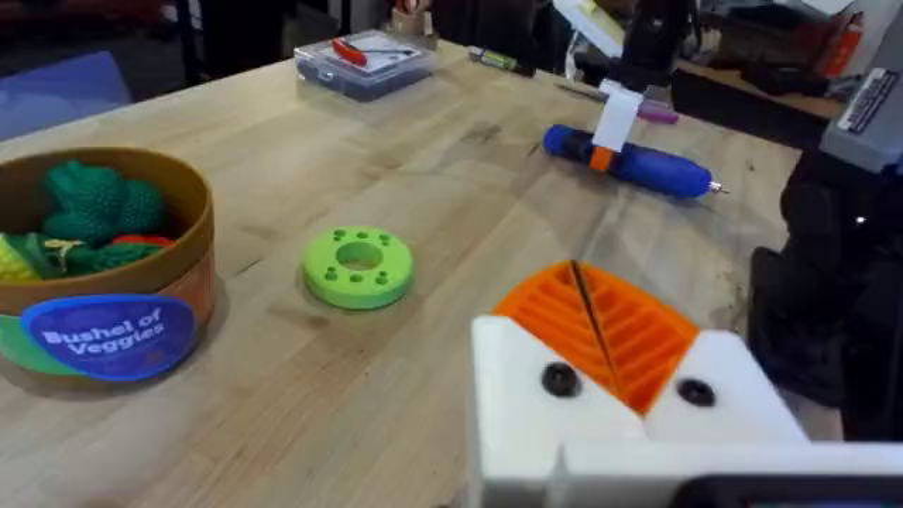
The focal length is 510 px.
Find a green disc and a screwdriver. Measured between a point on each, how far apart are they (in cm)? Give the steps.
Green disc: at (359, 260), depth ~ 43.3 cm
Screwdriver: at (651, 168), depth ~ 61.4 cm
Offset in the image plane ~ 33.6 cm
Depth offset = 61.4 - 43.3 = 18.1 cm
Distance = sqrt(offset in the image plane**2 + depth offset**2) = sqrt(33.6**2 + 18.1**2) = 38.2 cm
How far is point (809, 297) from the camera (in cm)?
41.8
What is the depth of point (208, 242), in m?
0.305
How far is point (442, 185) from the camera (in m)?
0.564
